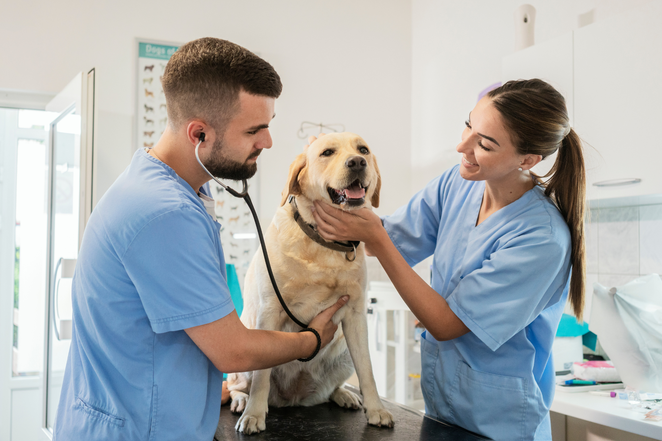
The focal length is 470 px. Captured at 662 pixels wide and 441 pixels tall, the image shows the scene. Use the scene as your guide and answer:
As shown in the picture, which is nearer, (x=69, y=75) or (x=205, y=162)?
(x=205, y=162)

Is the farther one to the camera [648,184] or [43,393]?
[43,393]

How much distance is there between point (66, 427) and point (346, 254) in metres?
0.75

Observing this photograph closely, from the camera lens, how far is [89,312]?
86 cm

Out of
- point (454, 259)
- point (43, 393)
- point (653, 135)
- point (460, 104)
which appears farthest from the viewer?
point (460, 104)

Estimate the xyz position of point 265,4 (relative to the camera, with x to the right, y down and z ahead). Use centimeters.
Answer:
(-50, -166, 362)

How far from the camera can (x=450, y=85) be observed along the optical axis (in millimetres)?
3639

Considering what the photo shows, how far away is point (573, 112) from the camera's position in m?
2.09

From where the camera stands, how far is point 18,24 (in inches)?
116

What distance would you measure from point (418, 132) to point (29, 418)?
3.99 meters

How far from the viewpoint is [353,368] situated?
4.67ft

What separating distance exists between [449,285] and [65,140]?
8.50 feet

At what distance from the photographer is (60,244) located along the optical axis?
9.20 feet

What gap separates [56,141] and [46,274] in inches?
33.1

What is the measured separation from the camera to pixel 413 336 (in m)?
3.25

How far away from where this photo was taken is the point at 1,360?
12.5 feet

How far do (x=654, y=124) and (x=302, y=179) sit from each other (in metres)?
1.38

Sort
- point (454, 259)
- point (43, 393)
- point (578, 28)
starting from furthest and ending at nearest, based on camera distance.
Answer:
point (43, 393) → point (578, 28) → point (454, 259)

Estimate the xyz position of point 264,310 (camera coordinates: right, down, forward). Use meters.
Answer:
(-0.18, 0.24, 1.26)

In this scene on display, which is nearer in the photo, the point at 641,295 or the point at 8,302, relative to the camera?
the point at 641,295

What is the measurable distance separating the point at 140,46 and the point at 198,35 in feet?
1.40

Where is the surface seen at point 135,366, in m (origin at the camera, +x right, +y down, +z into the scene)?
(-0.35, 0.26, 0.84)

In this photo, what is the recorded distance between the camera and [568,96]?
6.91 ft
